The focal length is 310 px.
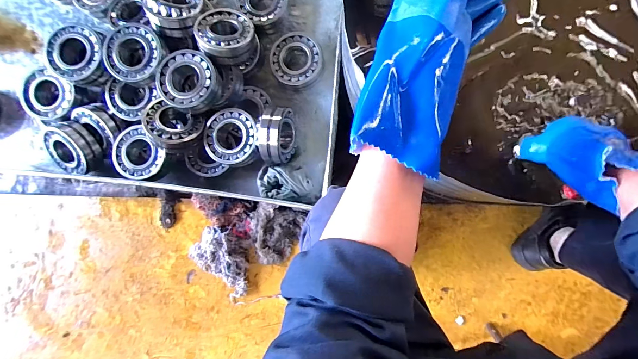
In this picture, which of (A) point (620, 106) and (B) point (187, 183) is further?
(B) point (187, 183)

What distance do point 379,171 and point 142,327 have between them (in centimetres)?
93.7

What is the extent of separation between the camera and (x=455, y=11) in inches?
9.19

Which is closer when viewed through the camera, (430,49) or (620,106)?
(430,49)

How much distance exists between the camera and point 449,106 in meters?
0.259

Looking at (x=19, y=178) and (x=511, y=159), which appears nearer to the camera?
(x=511, y=159)

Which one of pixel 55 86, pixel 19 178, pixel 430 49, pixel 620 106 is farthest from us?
pixel 19 178

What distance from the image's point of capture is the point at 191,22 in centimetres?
59.7

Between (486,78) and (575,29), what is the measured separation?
0.158 meters

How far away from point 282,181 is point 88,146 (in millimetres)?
398

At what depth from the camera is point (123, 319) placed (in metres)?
0.884

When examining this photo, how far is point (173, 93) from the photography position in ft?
1.858

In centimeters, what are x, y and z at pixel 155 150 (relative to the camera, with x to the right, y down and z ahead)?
(-33.1, -5.8, 61.8)

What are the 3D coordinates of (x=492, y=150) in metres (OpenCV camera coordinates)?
(0.273, -0.046, 0.482)

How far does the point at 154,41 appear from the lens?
0.571 metres

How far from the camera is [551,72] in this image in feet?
1.553

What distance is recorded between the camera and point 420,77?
0.771ft

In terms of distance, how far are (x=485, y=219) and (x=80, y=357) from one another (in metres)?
1.242

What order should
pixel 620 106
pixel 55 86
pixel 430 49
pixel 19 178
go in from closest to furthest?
pixel 430 49 → pixel 620 106 → pixel 55 86 → pixel 19 178

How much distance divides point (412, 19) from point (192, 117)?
495 millimetres

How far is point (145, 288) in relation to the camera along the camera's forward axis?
0.887 metres

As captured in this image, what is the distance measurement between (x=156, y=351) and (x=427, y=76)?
3.291 ft

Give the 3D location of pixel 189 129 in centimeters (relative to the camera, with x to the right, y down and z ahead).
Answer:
(-25.7, -9.9, 60.7)
